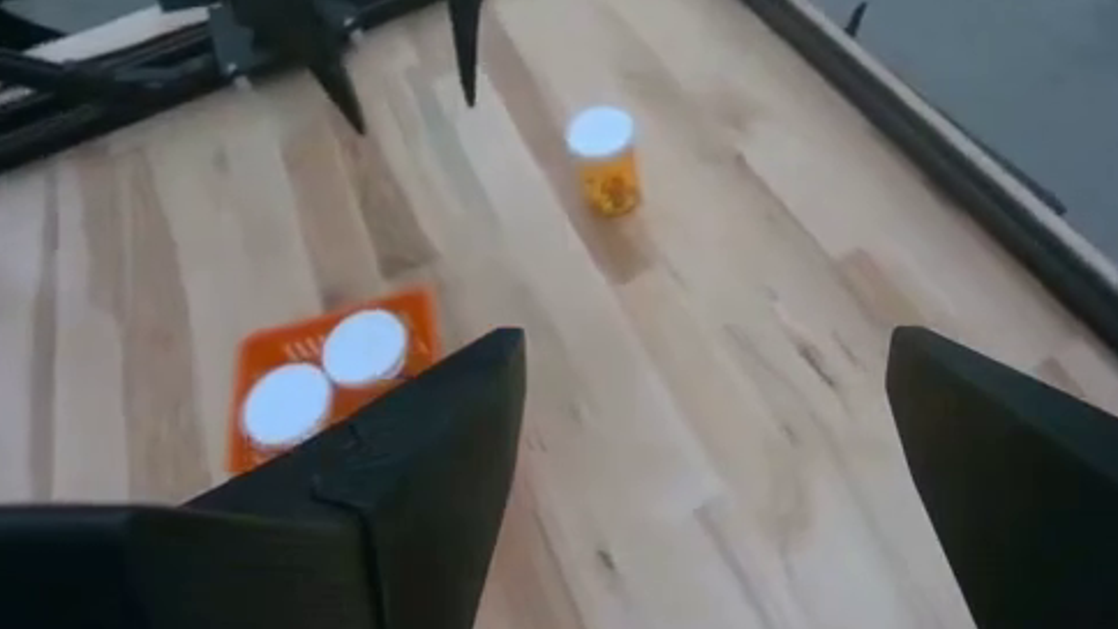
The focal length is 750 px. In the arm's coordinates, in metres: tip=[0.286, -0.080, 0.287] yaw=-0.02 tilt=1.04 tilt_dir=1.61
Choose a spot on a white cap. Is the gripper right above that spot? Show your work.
White cap: pixel (289, 403)
Going straight down, the gripper lands: below the image
Offset right in the image: about -0.215 m
Offset up in the image: about 0.115 m
Image right, in the arm's axes = (cos(yaw), sin(yaw)) = (cos(-0.02), sin(-0.02)) = (1.000, -0.020)
Image up, in the arm's axes = (-sin(yaw), cos(yaw)) = (0.020, 1.000)
Move = offset right * image right + offset up * image up = -0.215 * (1.000, -0.020) + 0.115 * (0.020, 1.000) = (-0.213, 0.119) m
Goal = tip + move = (0.286, -0.080) + (-0.213, 0.119) = (0.073, 0.039) m
Length of the move = sqrt((-0.213)^2 + 0.119^2) = 0.244 m
Lined up (within 0.02 m)? 0.244 >= 0.02, so no
